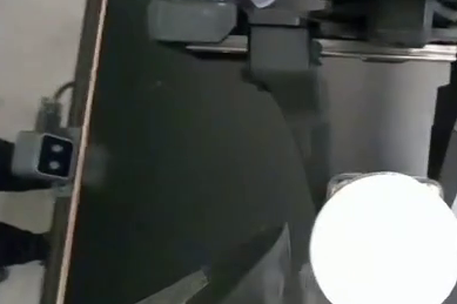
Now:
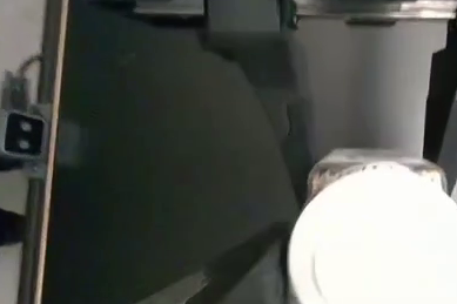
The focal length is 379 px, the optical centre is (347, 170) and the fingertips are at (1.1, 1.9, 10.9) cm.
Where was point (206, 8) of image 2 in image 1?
[249, 48]
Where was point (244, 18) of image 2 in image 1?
[280, 57]
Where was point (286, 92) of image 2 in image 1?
[310, 118]
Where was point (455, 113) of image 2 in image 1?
[453, 141]
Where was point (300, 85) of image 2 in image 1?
[322, 112]
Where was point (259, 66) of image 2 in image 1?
[288, 96]
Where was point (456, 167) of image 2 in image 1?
[455, 185]
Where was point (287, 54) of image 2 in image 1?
[312, 86]
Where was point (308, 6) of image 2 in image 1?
[331, 47]
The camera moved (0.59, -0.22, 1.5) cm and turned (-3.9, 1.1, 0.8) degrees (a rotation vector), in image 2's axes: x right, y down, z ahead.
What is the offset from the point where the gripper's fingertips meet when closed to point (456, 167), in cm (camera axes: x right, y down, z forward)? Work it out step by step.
Match in image 1: (455, 185)
Lens distortion: small
Without the rotation = (455, 185) rotated by (3.9, -1.1, -0.8) degrees = (447, 158)
Shift in x = 447 − 456 = -9 px, too small to triangulate
Estimated depth ≈ 14.0 cm
Right of the camera = (x − centre x) × depth ÷ focal length = (456 − 347) × 14.0 ÷ 379 = 4.0 cm
Down from the camera = (y − centre y) × depth ÷ focal length = (167 − 170) × 14.0 ÷ 379 = -0.1 cm
From the fingertips = (right, down, depth) − fingertips = (4.0, -0.1, 14.0) − (1.1, 1.9, 10.9) = (2.9, -2.0, 3.1) cm
Between the fingers? no
